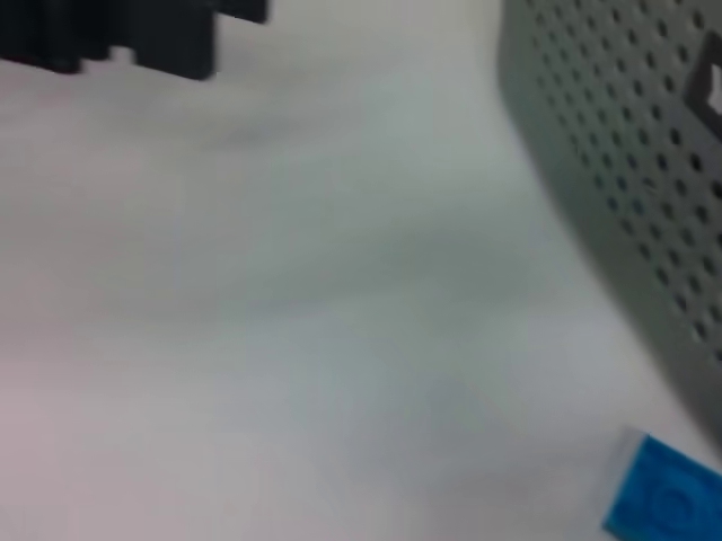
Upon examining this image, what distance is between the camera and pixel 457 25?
354mm

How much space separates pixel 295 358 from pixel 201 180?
9.7 centimetres

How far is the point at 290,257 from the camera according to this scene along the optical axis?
27.4cm

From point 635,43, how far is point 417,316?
11.8 centimetres

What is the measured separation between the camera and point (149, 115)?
1.047 ft

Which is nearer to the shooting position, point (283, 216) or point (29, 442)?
point (29, 442)

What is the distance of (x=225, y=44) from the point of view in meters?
0.35

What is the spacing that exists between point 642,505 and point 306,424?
0.361 feet

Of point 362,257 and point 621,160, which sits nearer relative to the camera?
point 621,160

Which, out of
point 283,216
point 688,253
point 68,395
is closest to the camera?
point 688,253

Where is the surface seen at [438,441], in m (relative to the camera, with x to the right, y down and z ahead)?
(0.024, 0.057, 0.232)

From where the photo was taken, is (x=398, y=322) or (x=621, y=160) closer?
(x=621, y=160)

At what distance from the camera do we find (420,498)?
0.22 meters

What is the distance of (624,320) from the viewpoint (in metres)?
0.26

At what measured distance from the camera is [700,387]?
22.2cm

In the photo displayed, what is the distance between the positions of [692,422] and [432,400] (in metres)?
0.09

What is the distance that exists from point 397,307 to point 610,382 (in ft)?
0.27

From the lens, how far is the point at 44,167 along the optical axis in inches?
11.86

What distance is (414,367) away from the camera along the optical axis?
24.7 cm

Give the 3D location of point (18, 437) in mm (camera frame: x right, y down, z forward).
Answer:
(-118, 55, 233)

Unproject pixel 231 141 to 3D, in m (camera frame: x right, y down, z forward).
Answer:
(-0.062, -0.060, 0.310)

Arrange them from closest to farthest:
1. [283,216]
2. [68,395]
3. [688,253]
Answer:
[688,253] < [68,395] < [283,216]

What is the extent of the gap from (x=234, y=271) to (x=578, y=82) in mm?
144
